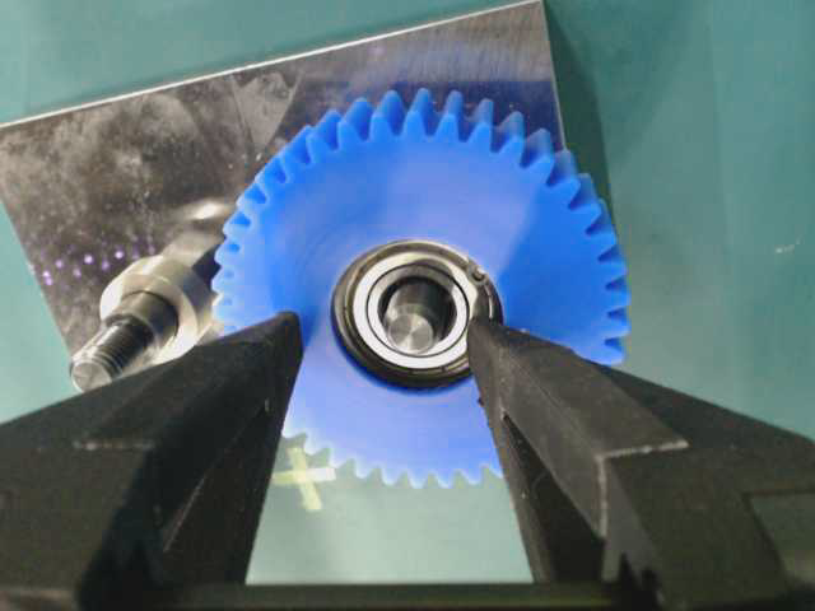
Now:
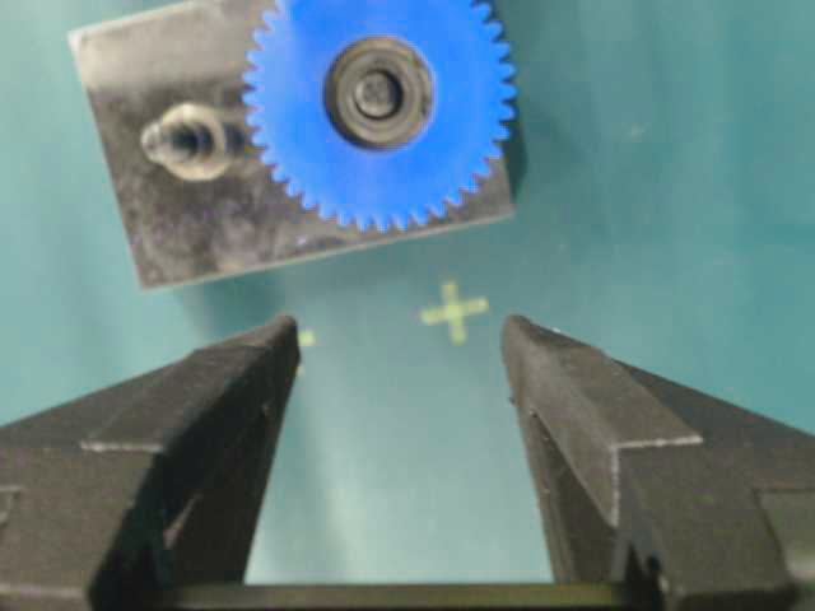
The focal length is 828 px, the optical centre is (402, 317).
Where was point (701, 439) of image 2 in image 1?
on the gripper
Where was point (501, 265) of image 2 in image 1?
hidden
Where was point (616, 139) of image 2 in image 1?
[755, 259]
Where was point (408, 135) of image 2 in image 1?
[454, 368]
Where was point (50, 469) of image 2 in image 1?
on the gripper
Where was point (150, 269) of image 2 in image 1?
hidden
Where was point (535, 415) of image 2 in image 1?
on the gripper
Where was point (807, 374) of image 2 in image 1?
out of view
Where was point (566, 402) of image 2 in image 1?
on the gripper
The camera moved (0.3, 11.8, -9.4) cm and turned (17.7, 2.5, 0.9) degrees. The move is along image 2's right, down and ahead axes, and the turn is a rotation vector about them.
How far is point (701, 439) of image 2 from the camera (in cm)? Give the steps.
In image 1: it moves with the camera, so can't triangulate
Depth ≈ 9.2 cm
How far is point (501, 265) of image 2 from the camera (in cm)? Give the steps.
In image 1: hidden, so can't triangulate
Depth ≈ 32.8 cm
